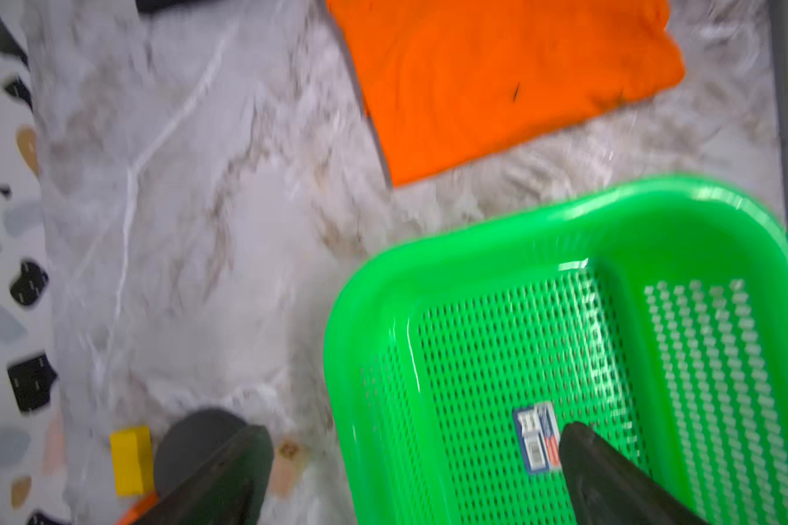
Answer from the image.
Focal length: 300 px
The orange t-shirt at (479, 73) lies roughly 27.5 cm from the fingertips.
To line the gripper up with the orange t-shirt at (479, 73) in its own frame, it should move 5.5 cm right and 11.5 cm up.
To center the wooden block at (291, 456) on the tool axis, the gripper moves 11.1 cm left and 16.7 cm down.
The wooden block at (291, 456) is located 22.5 cm from the end effector's fingertips.
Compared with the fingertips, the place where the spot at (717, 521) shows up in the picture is lower.
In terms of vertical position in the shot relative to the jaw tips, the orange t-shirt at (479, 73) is further up.
